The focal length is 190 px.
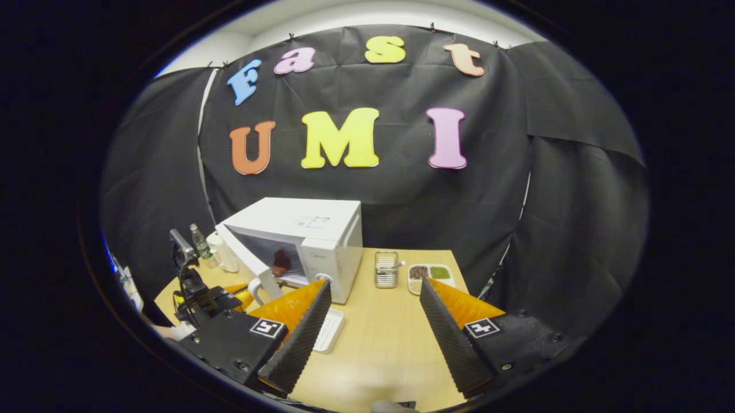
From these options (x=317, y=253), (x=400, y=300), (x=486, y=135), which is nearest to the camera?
(x=317, y=253)

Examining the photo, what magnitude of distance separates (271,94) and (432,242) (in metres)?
1.198

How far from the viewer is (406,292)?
0.540 m

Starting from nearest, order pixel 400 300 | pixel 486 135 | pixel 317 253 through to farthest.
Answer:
pixel 317 253 → pixel 400 300 → pixel 486 135

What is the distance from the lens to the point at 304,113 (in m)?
0.712

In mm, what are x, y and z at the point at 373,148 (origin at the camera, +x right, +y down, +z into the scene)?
(17, -305, 748)

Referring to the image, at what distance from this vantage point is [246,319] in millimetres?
63

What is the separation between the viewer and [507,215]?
739 millimetres

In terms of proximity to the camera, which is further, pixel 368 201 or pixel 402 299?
pixel 368 201

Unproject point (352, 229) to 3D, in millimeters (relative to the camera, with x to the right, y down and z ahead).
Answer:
(-49, 61, 541)

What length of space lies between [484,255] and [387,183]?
0.705 m

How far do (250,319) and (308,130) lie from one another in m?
0.870

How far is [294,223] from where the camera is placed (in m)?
0.485

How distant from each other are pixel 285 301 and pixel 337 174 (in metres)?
0.759

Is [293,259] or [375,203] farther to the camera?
[375,203]

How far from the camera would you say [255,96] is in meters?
0.641

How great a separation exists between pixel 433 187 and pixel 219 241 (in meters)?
0.883

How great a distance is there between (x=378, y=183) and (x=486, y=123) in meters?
0.598

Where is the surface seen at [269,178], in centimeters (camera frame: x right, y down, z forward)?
(-51.3, -19.2, 83.2)

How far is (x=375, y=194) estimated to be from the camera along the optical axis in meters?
0.803

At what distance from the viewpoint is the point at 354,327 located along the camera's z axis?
407 mm

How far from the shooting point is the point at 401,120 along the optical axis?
2.244 ft

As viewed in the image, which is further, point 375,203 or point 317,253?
point 375,203
